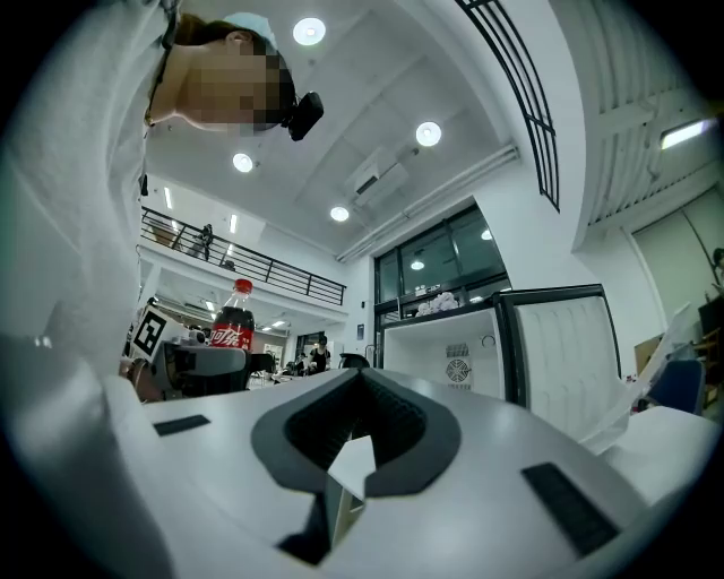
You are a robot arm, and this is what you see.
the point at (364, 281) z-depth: 16.4 ft
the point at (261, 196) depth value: 12.4 ft
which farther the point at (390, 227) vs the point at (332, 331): The point at (332, 331)
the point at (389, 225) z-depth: 14.9 ft
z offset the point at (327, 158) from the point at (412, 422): 10.2 ft
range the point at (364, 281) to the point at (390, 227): 5.6 ft
